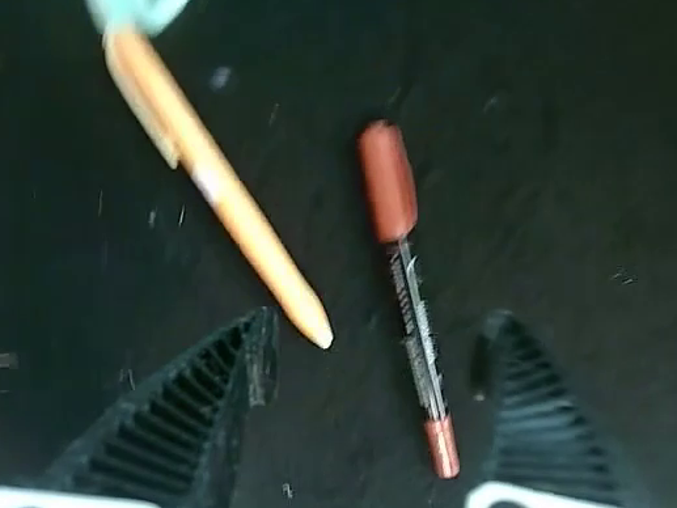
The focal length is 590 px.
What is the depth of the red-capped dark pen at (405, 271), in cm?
24.3
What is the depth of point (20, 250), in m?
0.216
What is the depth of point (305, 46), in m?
0.227
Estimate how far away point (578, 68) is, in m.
0.248
